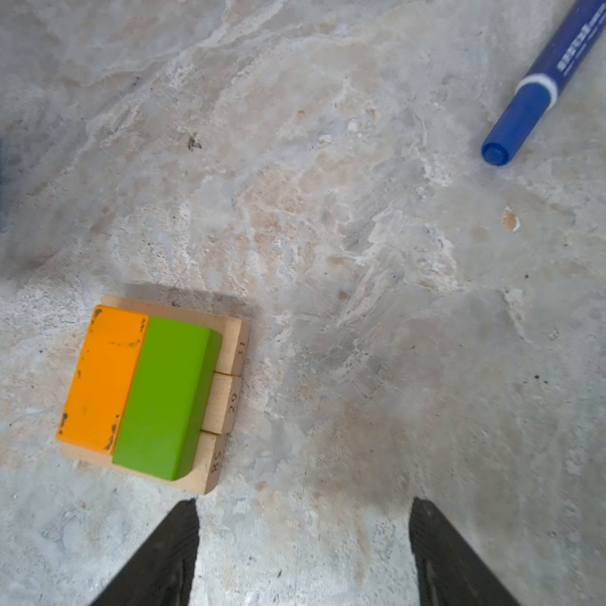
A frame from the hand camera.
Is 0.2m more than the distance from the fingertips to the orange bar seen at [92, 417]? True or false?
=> True.
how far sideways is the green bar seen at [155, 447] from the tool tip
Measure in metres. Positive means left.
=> 0.058
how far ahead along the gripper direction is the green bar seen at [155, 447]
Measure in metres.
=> 0.043
